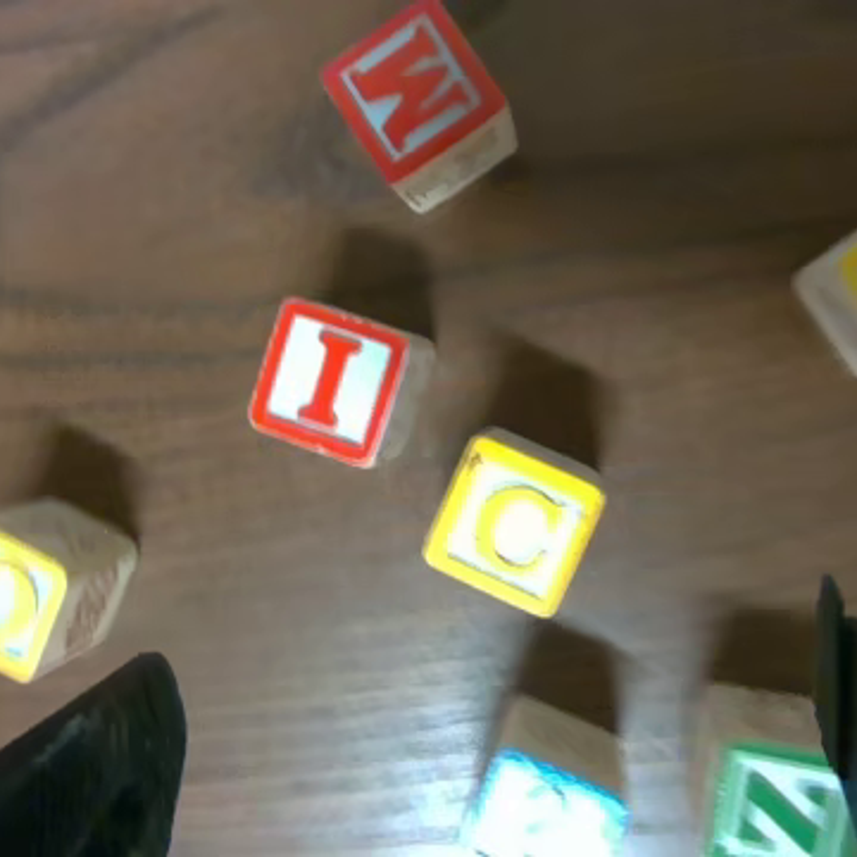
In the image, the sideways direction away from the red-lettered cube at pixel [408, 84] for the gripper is right.
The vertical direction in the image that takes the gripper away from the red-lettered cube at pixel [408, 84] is down.
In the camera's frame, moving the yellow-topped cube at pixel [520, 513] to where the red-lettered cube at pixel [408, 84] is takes 2.3 cm left, 9.0 cm up and 0.1 cm back.
